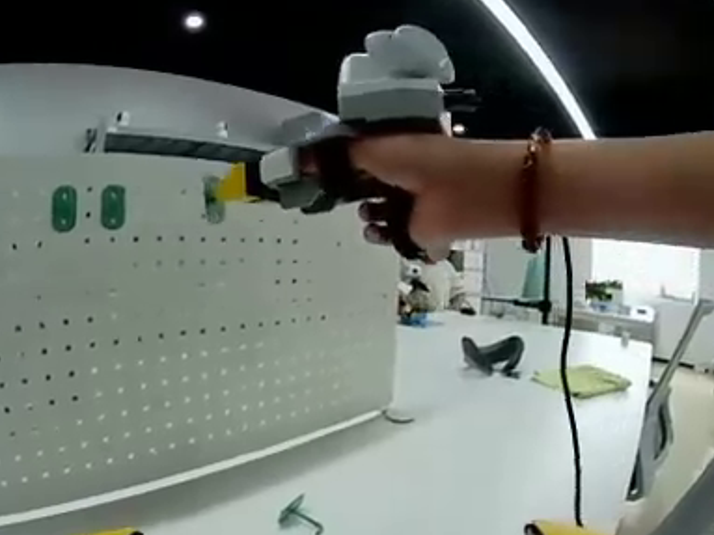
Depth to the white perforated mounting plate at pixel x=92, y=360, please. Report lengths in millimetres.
317mm
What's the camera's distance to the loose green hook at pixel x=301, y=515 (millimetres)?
332mm
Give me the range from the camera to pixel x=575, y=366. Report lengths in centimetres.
95.7cm
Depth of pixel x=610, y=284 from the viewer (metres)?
3.447m
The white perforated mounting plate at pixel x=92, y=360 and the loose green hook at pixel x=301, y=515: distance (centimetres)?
26.4cm
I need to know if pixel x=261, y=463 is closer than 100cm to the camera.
yes
